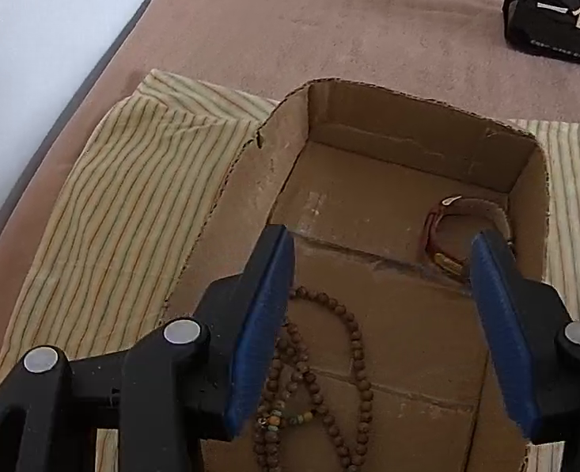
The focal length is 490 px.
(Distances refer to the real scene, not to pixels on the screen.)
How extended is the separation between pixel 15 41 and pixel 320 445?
35.4cm

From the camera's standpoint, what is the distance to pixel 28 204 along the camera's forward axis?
345 mm

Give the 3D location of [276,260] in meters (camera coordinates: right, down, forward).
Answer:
(-0.003, 0.006, 0.112)

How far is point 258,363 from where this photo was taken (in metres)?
0.088

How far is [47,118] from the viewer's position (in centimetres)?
38.9

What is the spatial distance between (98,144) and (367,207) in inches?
8.62

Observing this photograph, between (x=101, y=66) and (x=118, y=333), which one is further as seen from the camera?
(x=101, y=66)

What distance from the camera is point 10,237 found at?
1.087ft

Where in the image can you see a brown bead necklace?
(349,377)

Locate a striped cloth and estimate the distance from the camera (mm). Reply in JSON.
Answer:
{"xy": [125, 218], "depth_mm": 332}

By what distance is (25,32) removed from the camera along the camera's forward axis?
331 millimetres

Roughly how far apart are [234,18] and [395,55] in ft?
0.541

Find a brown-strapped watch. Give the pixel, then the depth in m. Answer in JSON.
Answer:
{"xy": [451, 241], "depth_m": 0.303}

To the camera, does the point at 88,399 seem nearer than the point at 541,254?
Yes

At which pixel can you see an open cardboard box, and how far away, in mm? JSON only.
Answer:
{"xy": [523, 170], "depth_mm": 294}

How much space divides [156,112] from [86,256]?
5.26 inches

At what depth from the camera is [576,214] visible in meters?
0.313

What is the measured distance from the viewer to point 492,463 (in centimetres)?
21.2

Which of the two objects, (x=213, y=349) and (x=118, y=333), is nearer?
(x=213, y=349)

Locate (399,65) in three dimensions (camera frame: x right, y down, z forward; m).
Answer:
(0.096, -0.150, 0.406)

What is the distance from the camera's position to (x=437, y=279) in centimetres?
29.4
